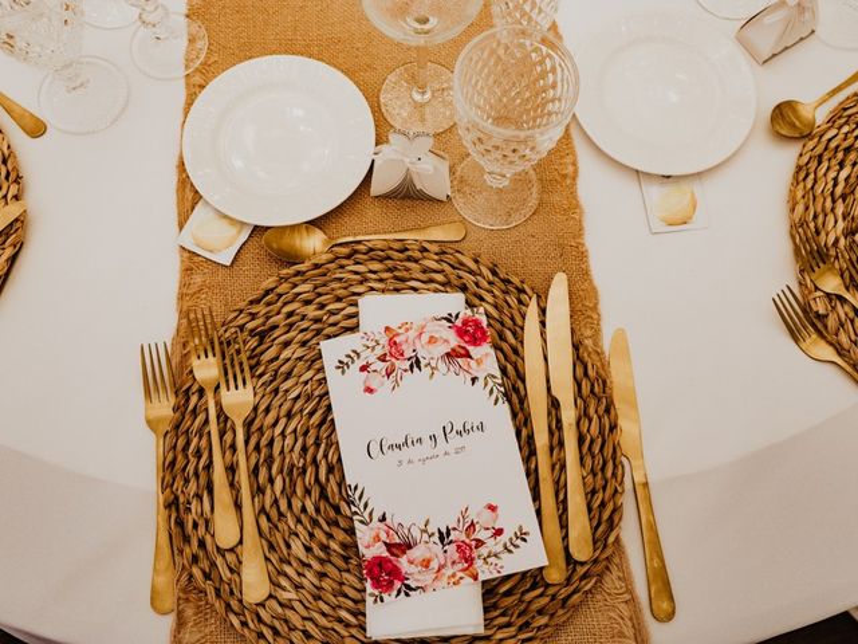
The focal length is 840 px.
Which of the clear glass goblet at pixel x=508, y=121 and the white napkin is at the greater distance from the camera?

The clear glass goblet is deeper.

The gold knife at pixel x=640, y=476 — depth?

Maybe 63.4 centimeters.

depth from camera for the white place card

60.7 centimeters.

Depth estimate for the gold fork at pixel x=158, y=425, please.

Close to 63.0 centimeters.

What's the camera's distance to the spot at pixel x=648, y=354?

Maybe 67.8 centimeters.

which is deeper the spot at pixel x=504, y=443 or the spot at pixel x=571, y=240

The spot at pixel x=571, y=240 lies farther out.

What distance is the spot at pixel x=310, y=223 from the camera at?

69.6 centimeters, roughly.

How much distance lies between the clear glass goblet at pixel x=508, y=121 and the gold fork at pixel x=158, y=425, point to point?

37.1 centimeters

